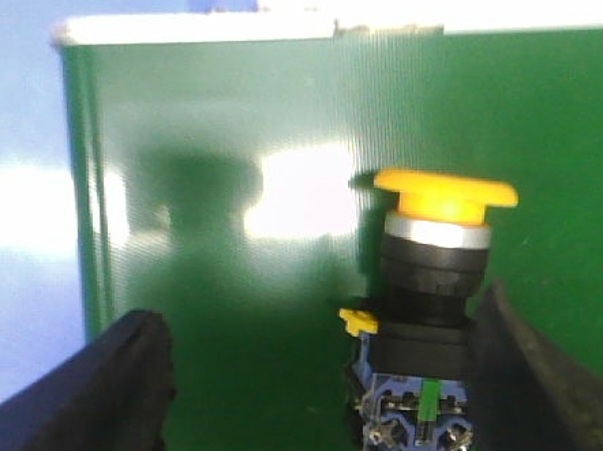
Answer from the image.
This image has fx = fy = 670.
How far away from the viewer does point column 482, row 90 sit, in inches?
approximately 8 inches
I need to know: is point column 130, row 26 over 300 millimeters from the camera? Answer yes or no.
no
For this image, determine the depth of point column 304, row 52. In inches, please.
approximately 8 inches
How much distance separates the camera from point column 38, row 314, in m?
approximately 0.25 meters
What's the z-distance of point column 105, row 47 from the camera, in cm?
approximately 18 centimeters
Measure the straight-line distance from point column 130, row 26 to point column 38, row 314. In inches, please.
approximately 5 inches
